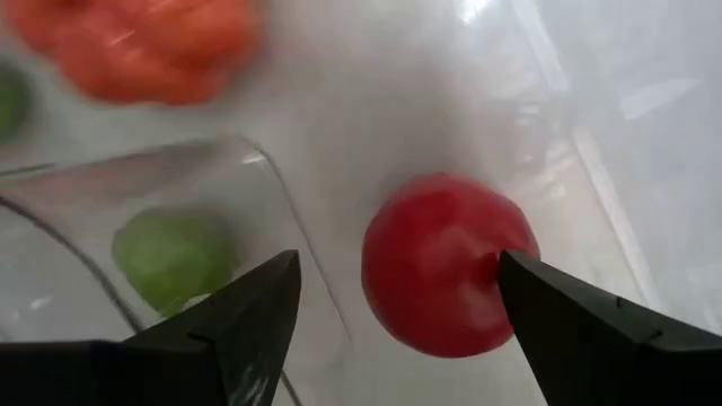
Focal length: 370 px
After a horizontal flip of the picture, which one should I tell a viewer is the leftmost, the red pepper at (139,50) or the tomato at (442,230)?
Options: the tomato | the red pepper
the tomato
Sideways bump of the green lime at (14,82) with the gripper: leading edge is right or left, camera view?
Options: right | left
left
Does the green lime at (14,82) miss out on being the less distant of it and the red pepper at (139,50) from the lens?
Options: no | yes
yes
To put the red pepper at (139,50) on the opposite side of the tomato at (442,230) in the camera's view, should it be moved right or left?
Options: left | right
right
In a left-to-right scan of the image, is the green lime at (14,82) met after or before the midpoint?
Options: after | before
before
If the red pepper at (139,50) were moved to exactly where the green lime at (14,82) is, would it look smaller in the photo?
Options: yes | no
yes
